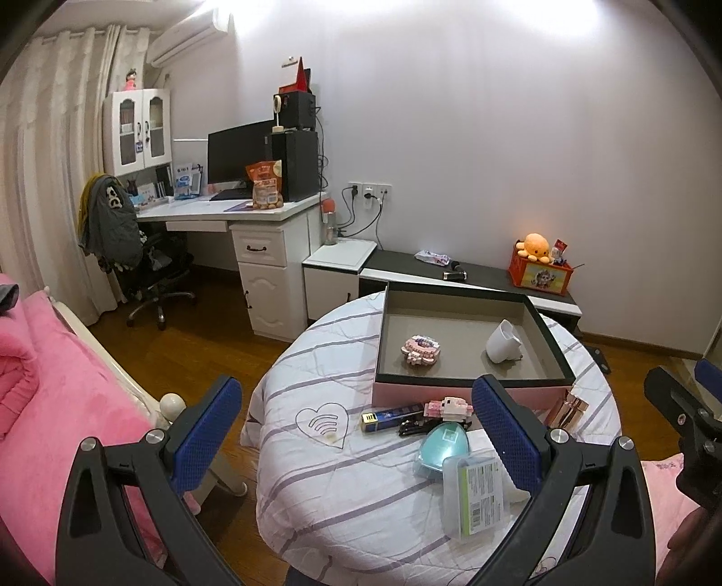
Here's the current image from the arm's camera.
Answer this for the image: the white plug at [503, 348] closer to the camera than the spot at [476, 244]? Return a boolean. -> True
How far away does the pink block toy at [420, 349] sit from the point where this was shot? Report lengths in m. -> 0.38 metres
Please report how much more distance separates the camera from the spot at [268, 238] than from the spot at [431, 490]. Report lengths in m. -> 0.97 metres
